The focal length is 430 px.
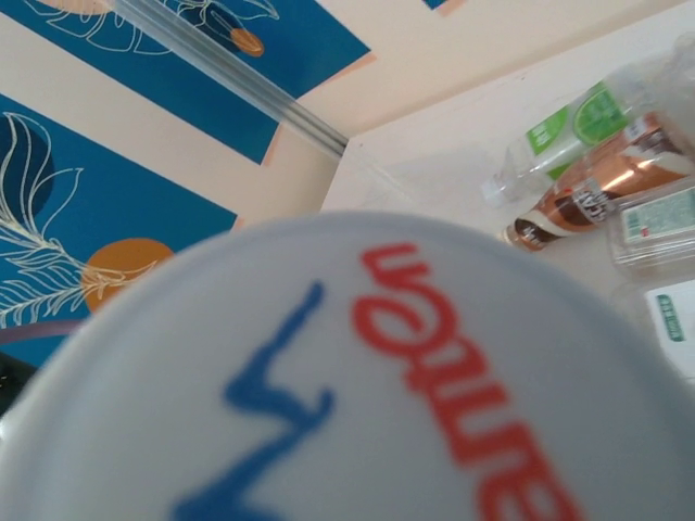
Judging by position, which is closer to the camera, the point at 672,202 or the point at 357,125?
the point at 672,202

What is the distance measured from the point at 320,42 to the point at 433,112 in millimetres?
202

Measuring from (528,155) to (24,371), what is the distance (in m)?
0.41

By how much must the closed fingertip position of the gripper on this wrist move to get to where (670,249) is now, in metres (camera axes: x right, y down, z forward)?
(0.205, -0.041, 0.174)

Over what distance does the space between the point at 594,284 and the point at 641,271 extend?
7.2cm

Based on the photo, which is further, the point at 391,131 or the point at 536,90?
the point at 391,131

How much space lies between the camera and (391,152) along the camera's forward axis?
2.322 feet

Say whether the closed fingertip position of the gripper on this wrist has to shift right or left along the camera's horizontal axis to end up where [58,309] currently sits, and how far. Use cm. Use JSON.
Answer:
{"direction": "left", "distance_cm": 44.1}

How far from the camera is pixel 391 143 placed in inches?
28.35

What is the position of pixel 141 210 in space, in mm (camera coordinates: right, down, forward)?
(-342, -85, 713)

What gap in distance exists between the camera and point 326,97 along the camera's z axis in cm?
77.4

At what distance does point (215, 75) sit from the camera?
774mm

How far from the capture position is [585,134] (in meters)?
0.35

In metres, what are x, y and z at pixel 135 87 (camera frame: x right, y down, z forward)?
(-0.351, -0.289, 0.706)

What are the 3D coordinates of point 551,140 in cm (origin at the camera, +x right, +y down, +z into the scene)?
(18.3, -10.7, 37.6)

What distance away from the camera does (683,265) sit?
260mm

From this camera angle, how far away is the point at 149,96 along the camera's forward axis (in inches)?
28.28

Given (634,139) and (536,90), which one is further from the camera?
(536,90)

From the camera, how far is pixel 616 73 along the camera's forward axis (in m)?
0.36

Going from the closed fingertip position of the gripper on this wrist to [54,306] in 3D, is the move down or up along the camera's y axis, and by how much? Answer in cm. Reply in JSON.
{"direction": "down", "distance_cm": 3.7}

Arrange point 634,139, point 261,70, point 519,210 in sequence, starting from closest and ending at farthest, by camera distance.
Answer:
point 634,139 < point 519,210 < point 261,70

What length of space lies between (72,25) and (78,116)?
0.14m

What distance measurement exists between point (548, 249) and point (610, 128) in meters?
0.11

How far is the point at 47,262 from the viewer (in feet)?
2.10

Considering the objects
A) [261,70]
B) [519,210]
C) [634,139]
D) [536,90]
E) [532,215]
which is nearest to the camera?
[634,139]

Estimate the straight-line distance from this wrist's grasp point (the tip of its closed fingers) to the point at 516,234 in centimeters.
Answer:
34.1

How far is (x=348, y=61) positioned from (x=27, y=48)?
1.563 ft
